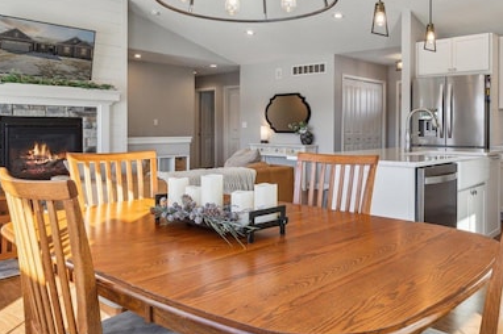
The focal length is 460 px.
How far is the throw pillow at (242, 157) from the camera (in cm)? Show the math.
Endpoints: (224, 163), (260, 158)
Physical size ≈ 40.3 cm
Apparent size = √((260 − 224)² + (163 − 158)²) = 36 px
Depth = focal length × physical size ÷ apparent size = 460 × 40.3 ÷ 36 = 514.9 cm
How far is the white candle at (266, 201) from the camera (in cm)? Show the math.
Endpoints: (265, 182), (266, 221)
Physical size ≈ 14.1 cm
Apparent size = √((266 − 265)² + (221 − 182)²) = 39 px
Depth = focal length × physical size ÷ apparent size = 460 × 14.1 ÷ 39 = 166.3 cm
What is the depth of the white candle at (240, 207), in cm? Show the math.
Endpoints: (242, 190), (242, 224)
Physical size ≈ 11.9 cm
Apparent size = 224 − 190 = 34 px
Depth = focal length × physical size ÷ apparent size = 460 × 11.9 ÷ 34 = 161.0 cm
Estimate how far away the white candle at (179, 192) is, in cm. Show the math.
Endpoints: (173, 176), (173, 205)
Physical size ≈ 11.3 cm
Apparent size = 205 − 176 = 29 px
Depth = focal length × physical size ÷ apparent size = 460 × 11.3 ÷ 29 = 179.2 cm
